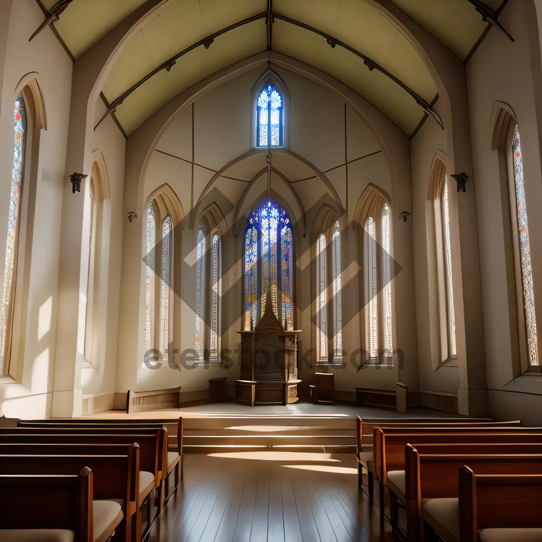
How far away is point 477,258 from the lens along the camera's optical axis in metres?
7.69

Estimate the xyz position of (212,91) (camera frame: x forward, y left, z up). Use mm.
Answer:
(11656, 1266, 3907)

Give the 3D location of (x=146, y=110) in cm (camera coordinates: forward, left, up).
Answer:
(1038, 242, 312)

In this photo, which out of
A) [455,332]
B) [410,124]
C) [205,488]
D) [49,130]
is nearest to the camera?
[205,488]

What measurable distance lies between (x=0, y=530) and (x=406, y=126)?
977 cm

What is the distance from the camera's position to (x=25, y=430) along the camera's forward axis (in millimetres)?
4359

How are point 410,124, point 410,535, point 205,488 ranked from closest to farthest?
1. point 410,535
2. point 205,488
3. point 410,124

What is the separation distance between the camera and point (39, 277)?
7012 millimetres

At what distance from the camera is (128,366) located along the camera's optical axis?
971 centimetres

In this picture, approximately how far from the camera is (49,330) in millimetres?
7273

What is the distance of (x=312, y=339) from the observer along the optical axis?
40.6ft

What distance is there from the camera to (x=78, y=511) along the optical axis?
2.36 m

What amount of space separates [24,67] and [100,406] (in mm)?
5456

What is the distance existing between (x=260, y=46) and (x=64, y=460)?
32.0 feet

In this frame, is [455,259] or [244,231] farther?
[244,231]

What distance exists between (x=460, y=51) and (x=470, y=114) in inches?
38.6

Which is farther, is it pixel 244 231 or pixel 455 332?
pixel 244 231

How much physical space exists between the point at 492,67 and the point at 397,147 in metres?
3.37

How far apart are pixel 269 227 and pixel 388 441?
375 inches

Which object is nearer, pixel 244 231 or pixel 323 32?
pixel 323 32

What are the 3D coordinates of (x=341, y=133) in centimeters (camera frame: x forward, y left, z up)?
(1161, -154, 300)

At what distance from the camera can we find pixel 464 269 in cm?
766

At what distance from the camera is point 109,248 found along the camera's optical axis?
954 centimetres
